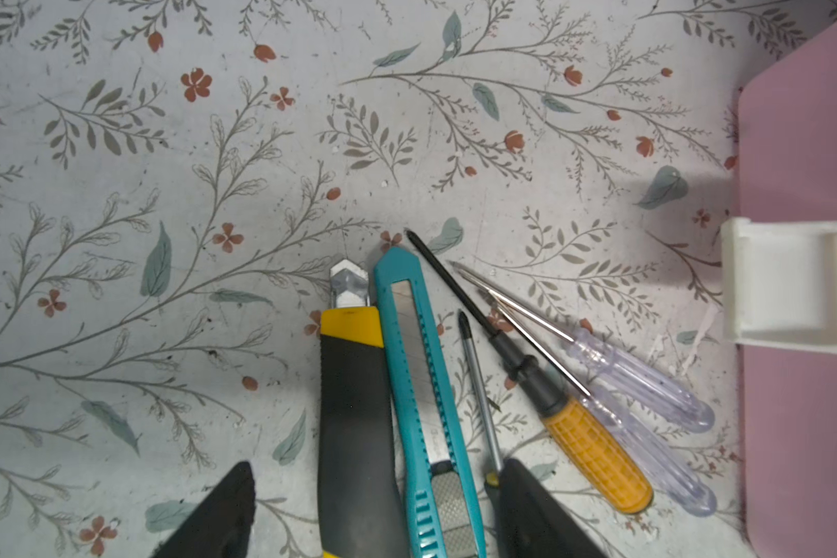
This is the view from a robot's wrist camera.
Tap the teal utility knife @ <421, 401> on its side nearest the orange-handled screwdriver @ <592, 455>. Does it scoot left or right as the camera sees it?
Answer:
left
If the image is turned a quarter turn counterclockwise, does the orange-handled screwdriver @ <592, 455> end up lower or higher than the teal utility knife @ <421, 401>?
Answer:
higher
